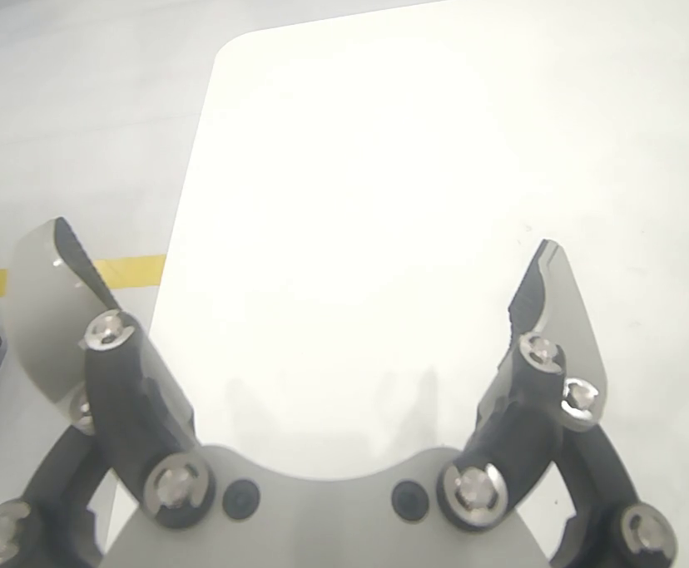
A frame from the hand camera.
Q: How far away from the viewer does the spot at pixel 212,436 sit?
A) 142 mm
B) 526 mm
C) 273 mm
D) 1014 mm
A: C
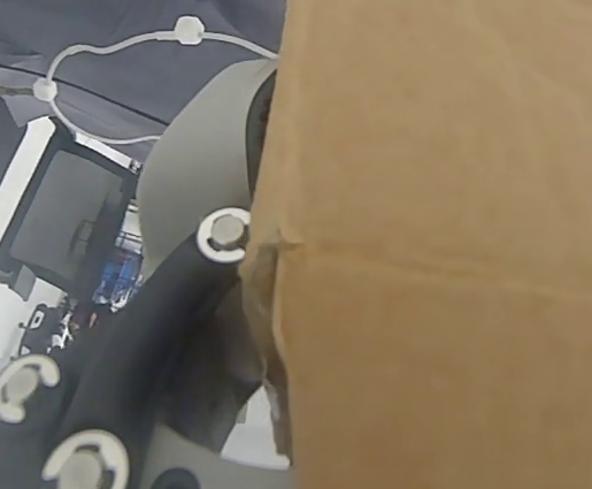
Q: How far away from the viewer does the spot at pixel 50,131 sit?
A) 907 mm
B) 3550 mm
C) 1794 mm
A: C
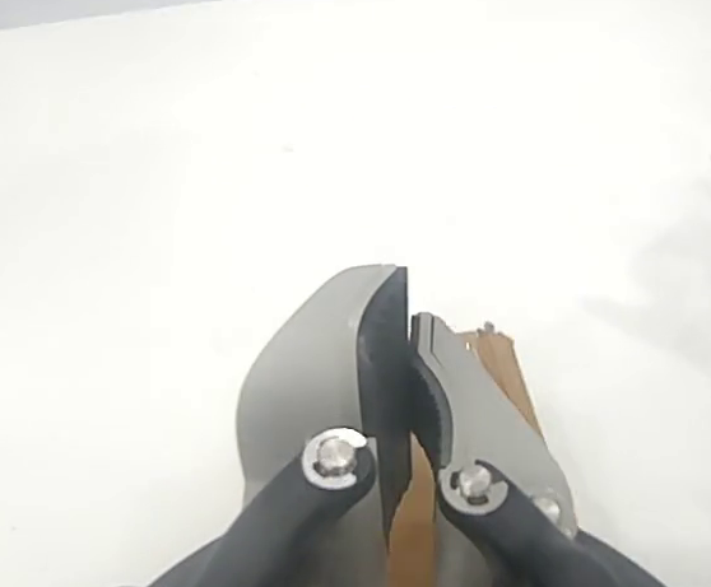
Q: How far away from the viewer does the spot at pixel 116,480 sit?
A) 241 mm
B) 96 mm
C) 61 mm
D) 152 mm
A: A
